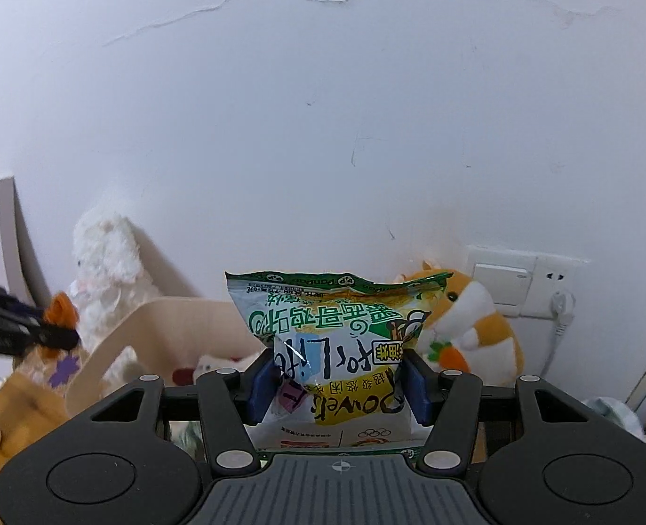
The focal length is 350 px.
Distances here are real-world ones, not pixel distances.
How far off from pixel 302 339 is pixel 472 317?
26.0 centimetres

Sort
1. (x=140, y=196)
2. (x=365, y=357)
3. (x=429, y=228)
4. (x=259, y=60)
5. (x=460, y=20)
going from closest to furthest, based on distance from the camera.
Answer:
1. (x=365, y=357)
2. (x=460, y=20)
3. (x=259, y=60)
4. (x=429, y=228)
5. (x=140, y=196)

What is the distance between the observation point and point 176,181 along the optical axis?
16.06 inches

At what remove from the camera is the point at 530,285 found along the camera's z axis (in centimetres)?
36.8

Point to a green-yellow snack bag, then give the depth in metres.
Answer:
(338, 336), 0.118 metres

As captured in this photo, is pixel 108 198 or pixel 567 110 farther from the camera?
pixel 108 198

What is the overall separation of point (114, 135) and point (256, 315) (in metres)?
0.420

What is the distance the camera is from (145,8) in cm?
30.3

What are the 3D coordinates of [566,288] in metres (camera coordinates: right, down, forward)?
(0.299, 0.030, 0.358)

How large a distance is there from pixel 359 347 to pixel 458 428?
55 millimetres

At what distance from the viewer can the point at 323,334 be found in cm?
11.8

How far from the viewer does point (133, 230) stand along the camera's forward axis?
18.01 inches

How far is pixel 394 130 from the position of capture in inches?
13.03

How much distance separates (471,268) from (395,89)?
0.213 metres

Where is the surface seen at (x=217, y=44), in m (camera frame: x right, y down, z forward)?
(-0.117, -0.238, 0.318)

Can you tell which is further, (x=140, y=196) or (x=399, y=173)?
(x=140, y=196)

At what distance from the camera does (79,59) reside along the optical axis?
345 millimetres

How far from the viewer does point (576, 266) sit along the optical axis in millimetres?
344
